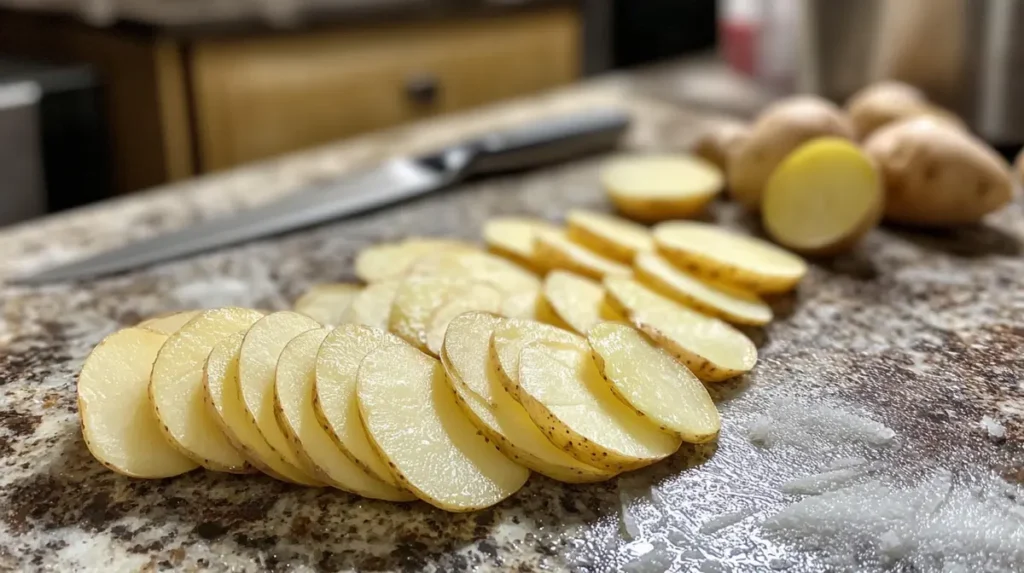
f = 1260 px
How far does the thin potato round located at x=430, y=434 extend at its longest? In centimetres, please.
5.9 cm
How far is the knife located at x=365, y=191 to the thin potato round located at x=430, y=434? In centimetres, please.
26.2 cm
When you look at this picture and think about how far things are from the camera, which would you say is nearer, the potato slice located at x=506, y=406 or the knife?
The potato slice
